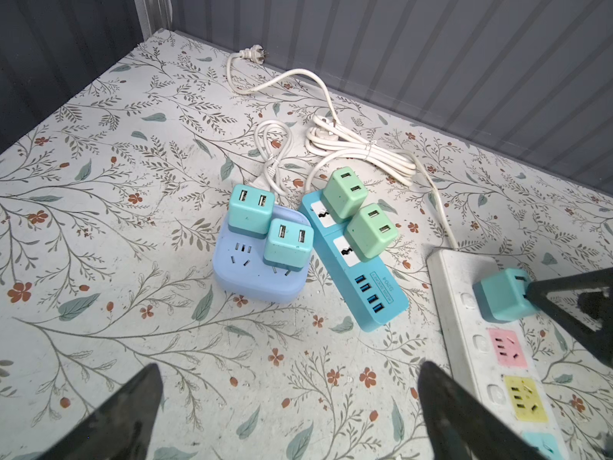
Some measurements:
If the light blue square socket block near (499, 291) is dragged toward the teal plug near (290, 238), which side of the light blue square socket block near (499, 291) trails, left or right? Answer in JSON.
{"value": "right"}
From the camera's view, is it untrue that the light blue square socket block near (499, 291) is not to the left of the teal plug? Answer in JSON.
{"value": "no"}
